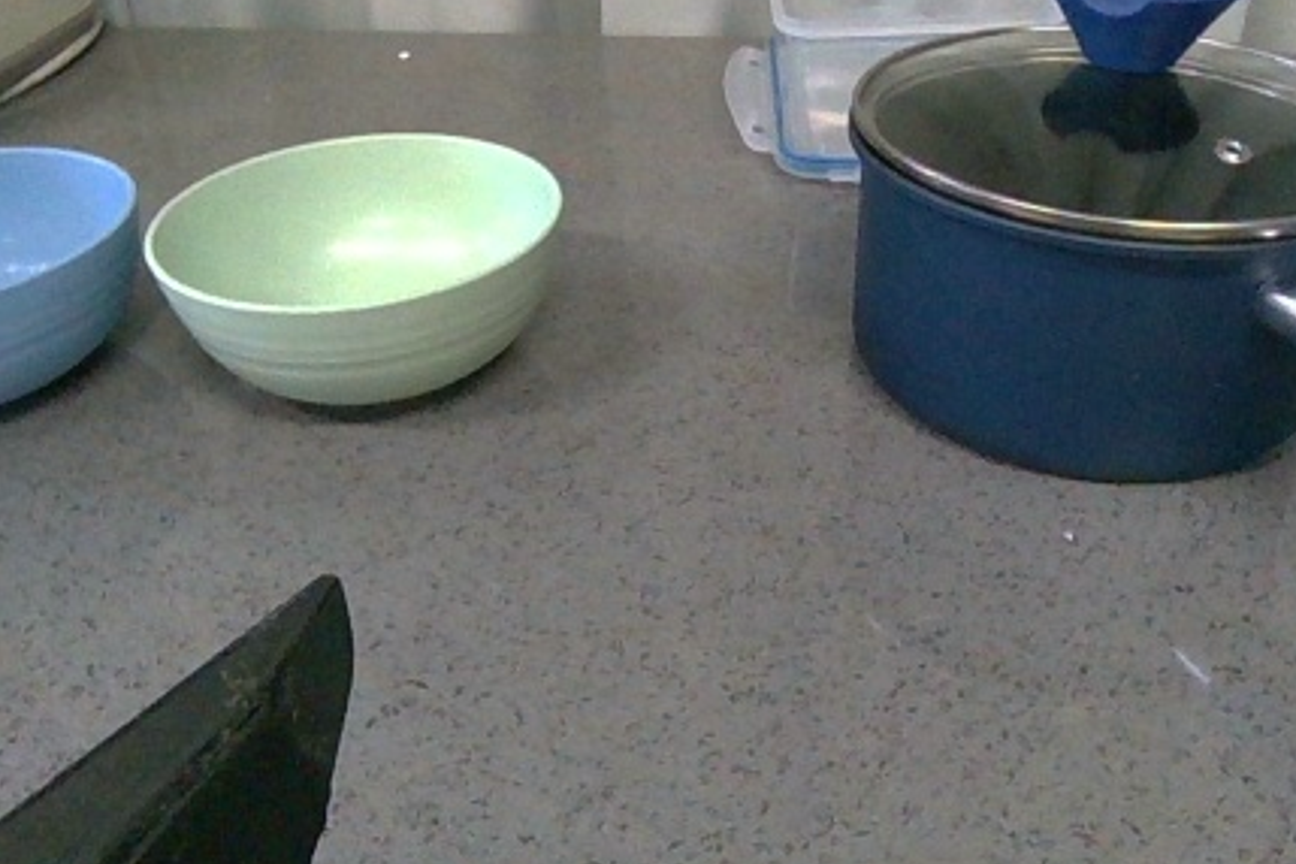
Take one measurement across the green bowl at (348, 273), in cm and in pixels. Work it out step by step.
Physical size: about 12.3 cm
Opposite edges: (149, 268), (548, 268)
Apparent size = 548 - 149 = 399 px
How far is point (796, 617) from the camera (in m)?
0.316
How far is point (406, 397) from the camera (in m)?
0.405
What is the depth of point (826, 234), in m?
0.509
